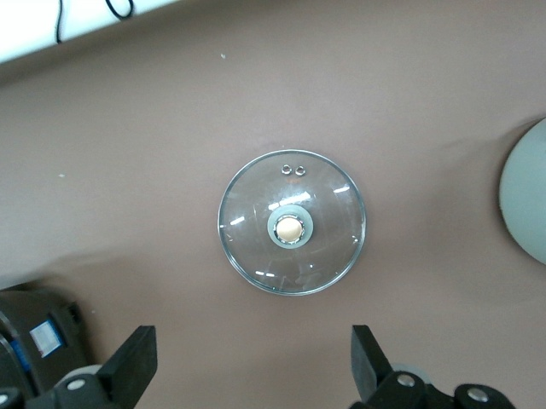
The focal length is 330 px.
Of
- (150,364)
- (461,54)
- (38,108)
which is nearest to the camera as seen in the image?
(150,364)

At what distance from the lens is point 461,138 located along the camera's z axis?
1.668ft

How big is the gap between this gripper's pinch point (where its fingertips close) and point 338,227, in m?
0.391

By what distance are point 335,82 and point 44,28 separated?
474 millimetres

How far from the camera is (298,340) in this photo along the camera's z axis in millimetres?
562

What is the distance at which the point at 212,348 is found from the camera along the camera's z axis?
576 mm

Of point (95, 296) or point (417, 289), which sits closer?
point (417, 289)

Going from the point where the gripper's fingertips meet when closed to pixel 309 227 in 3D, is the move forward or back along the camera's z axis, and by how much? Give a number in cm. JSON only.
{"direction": "forward", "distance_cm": 35.8}

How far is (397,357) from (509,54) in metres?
0.507

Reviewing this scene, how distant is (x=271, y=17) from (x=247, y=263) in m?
0.396

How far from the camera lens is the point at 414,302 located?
0.540m

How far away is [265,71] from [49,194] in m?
0.426

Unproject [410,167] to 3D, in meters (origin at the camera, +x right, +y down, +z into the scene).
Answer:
(0.213, -0.064, 0.519)

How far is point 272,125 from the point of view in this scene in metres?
0.529

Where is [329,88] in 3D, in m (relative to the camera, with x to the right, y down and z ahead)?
(0.085, -0.188, 0.516)

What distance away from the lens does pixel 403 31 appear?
1.639 ft

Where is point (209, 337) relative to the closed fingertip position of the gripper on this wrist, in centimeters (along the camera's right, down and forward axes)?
(-10.5, 16.4, 41.0)

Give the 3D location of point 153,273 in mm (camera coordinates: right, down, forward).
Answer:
(-210, 114, 570)

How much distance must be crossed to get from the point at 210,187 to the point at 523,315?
1.800ft

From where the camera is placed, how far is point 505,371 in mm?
540

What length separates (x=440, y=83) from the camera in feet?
1.649

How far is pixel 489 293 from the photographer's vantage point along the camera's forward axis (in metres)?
0.529

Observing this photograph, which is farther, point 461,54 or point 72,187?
point 72,187

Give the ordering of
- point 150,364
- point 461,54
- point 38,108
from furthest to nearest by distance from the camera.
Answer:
point 38,108, point 461,54, point 150,364

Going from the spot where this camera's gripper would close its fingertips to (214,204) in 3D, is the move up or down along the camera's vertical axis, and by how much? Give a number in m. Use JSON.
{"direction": "up", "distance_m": 0.069}

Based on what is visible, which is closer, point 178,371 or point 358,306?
point 358,306

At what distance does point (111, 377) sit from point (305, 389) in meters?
0.536
